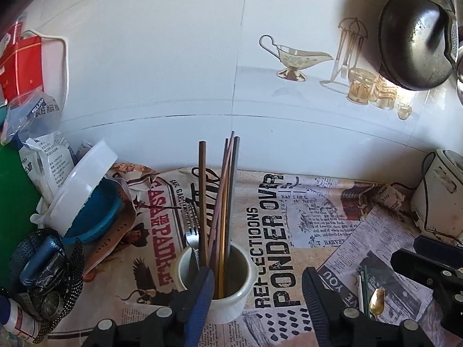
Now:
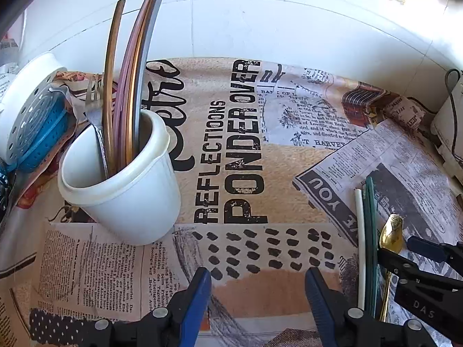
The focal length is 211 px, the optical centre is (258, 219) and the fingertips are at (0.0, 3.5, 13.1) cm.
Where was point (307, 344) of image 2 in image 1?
out of view
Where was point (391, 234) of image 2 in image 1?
[376, 301]
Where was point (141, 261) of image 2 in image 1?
[223, 334]
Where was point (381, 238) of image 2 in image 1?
[369, 306]
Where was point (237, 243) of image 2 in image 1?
[284, 318]
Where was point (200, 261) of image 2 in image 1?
[263, 331]
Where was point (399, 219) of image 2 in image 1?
[381, 291]
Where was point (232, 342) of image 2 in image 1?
out of view
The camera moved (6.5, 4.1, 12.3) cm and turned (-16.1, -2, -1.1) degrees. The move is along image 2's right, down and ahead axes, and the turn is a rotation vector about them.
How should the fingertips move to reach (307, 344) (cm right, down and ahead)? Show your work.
Same point in image 1: out of view, so can't triangulate
Depth ≈ 15.2 cm
Right of the camera ≈ 4.1 cm
Down from the camera ≈ 10.6 cm
Offset = (right, down, depth) - fingertips = (4.1, 10.6, 15.2) - (0.0, 3.5, 13.1) = (4.1, 7.1, 2.1) cm
Is that point where the fingertips would close? no
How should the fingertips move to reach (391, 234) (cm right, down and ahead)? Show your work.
Same point in image 1: (376, 301)
Lens distortion: too large to triangulate
Depth ≈ 19.5 cm
Right of the camera ≈ 14.4 cm
Down from the camera ≈ 1.6 cm
Offset = (right, down, depth) - fingertips = (14.4, 1.6, 19.5) - (0.0, 3.5, 13.1) = (14.4, -1.9, 6.4) cm
Is that point where the fingertips would close? no
